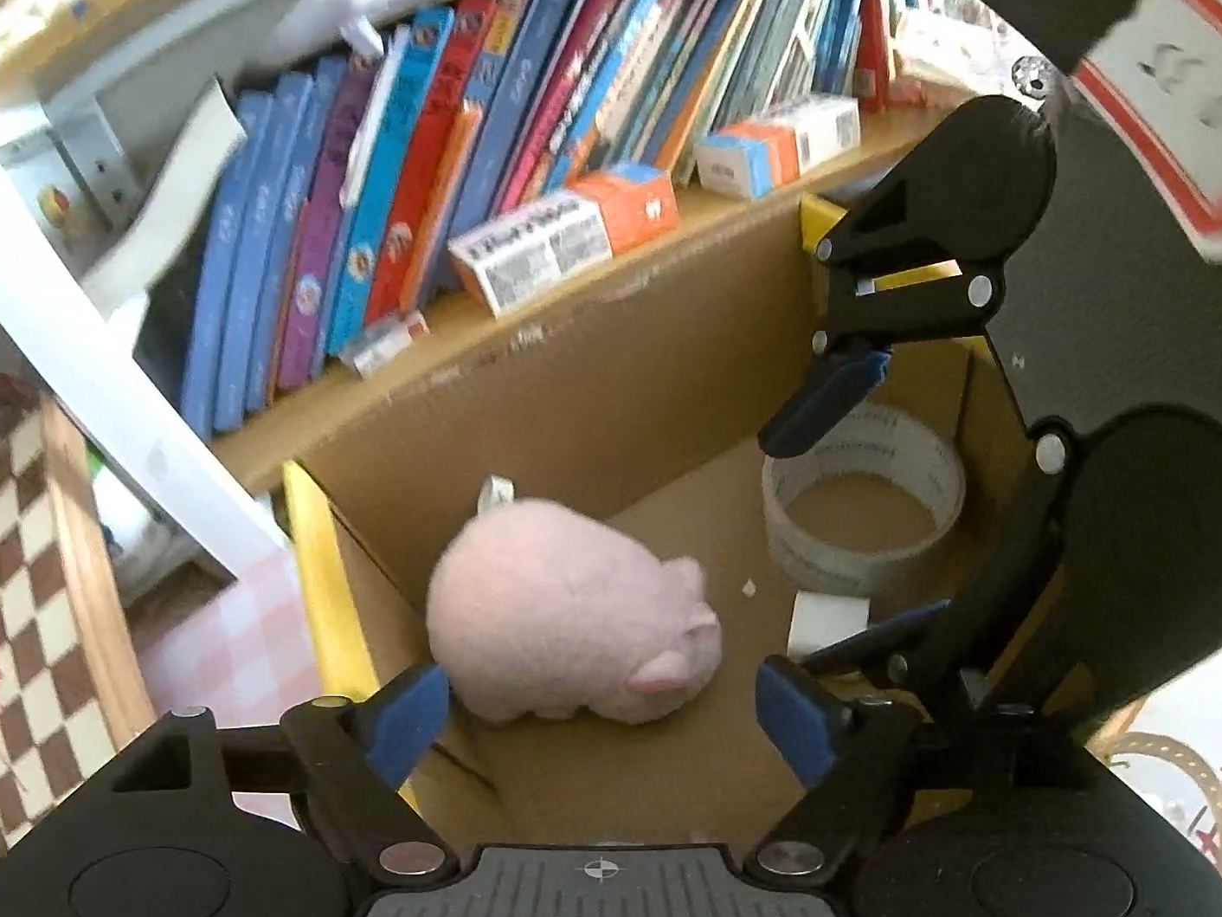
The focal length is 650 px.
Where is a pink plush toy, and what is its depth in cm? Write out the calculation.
Position in the image: (551, 616)
Opposite edges: (427, 610), (714, 612)
Size in pixels = sqrt((714 - 427)**2 + (612 - 610)**2) = 287 px
Physical size ~ 9.9 cm
Depth = focal length * physical size / size in pixels = 650 * 9.9 / 287 = 22.4 cm
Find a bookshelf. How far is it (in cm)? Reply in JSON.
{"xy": [311, 413], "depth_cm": 37.0}
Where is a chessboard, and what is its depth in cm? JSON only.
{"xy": [66, 702], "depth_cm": 22.1}
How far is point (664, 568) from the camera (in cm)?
22.5
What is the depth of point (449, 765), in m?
0.200
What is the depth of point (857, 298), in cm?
15.2
